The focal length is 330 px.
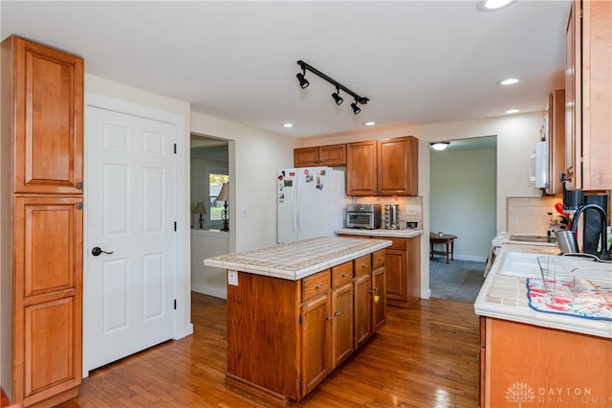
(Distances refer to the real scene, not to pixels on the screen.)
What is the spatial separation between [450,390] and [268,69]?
103 inches

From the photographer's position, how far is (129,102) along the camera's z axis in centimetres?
277

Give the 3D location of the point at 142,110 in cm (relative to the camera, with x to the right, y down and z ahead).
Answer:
(-142, -81, 285)

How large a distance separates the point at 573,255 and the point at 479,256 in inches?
192

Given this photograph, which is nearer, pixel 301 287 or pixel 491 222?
pixel 301 287

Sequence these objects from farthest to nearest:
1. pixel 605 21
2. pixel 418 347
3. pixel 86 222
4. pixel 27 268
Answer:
pixel 418 347, pixel 86 222, pixel 27 268, pixel 605 21

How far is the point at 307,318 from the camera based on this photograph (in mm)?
2074

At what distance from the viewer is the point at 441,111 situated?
11.9ft

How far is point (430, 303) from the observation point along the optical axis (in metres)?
4.21

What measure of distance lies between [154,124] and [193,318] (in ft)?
7.08

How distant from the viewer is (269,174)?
469cm

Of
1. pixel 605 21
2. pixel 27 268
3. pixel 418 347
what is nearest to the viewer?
pixel 605 21

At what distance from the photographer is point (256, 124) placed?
4.28 m

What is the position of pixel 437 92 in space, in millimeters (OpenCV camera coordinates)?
(1193, -1011, 2982)

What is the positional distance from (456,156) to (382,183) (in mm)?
3506

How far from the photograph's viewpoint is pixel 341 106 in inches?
136

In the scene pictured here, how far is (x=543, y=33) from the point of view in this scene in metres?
1.91

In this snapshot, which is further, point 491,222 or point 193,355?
point 491,222

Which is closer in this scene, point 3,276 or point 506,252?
point 3,276

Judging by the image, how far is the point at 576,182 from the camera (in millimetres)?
1323

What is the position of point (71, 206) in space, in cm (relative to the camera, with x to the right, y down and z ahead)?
(-158, 2, 221)

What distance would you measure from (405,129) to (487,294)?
3.36m

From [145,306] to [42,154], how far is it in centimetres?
150
